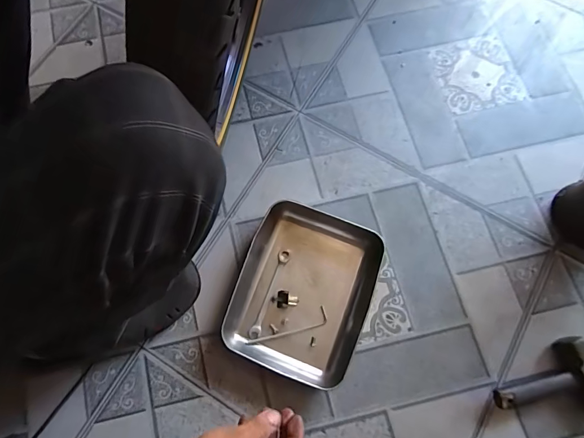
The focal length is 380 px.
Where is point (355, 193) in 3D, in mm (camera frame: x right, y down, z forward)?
(111, -46, 690)

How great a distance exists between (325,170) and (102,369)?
49.6cm

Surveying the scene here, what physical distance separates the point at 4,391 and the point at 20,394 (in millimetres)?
23

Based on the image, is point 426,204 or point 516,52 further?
point 516,52

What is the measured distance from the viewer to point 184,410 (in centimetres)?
56.5

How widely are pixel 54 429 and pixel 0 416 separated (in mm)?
83

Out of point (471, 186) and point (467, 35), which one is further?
point (467, 35)

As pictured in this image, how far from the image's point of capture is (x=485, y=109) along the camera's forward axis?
2.497ft

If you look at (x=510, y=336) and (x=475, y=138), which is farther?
(x=475, y=138)

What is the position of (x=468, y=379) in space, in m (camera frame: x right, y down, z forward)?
(0.271, 0.249, 0.618)

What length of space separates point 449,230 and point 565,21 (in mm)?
525

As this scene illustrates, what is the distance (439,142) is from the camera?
2.402 ft

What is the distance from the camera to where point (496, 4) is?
81.8 cm

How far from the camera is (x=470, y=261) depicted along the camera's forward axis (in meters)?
0.671

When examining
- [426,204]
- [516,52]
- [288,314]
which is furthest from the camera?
[516,52]

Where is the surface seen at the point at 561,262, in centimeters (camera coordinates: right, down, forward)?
(45.1, 7.4, 68.6)

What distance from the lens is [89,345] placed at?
1.602 ft

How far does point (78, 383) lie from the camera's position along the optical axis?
55.6 centimetres

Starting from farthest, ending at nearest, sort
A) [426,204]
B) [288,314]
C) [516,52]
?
[516,52]
[426,204]
[288,314]

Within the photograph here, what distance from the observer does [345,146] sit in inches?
28.11

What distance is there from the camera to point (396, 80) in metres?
0.761

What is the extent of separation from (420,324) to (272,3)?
2.255 feet

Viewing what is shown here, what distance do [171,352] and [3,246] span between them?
427 mm
